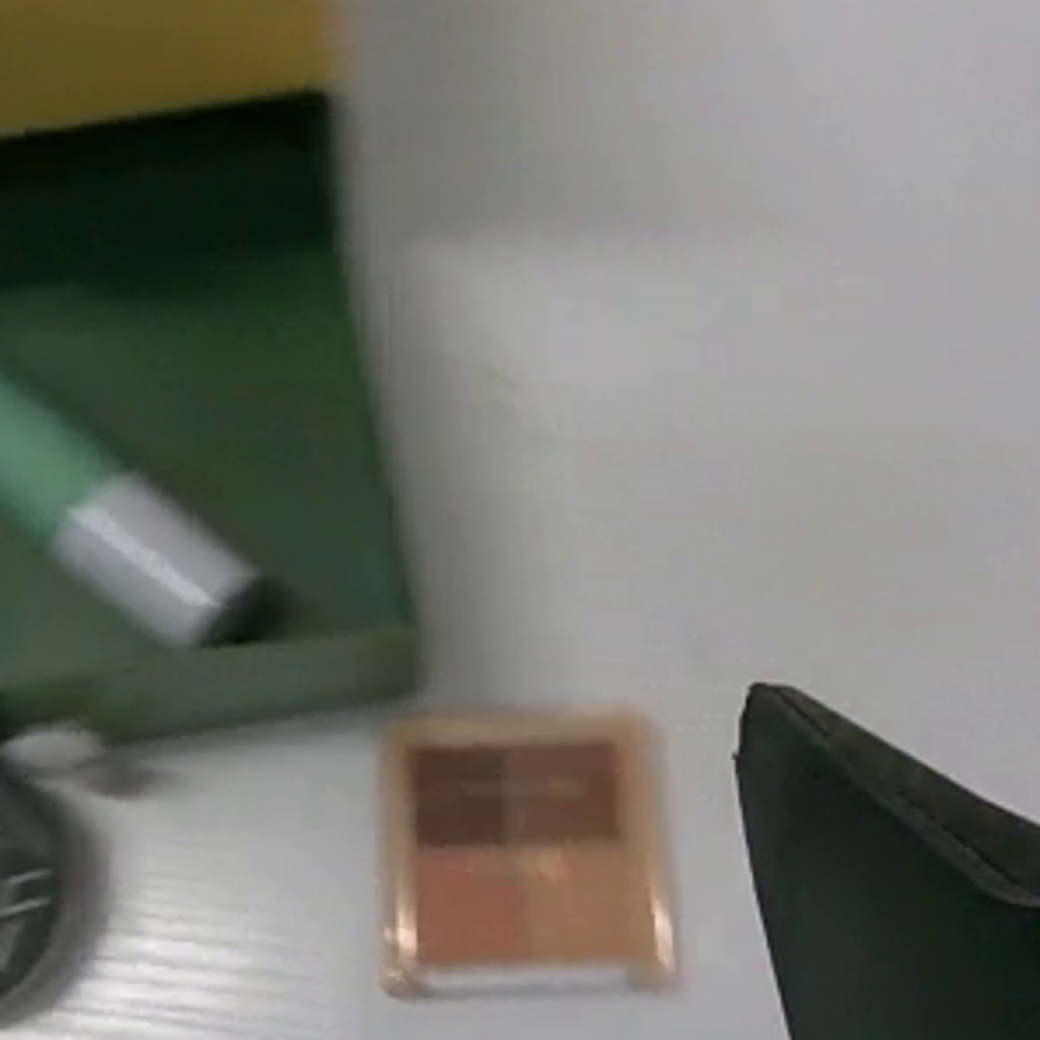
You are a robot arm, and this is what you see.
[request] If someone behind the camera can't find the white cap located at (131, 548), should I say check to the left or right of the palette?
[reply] left
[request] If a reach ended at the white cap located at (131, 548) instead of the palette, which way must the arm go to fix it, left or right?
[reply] right
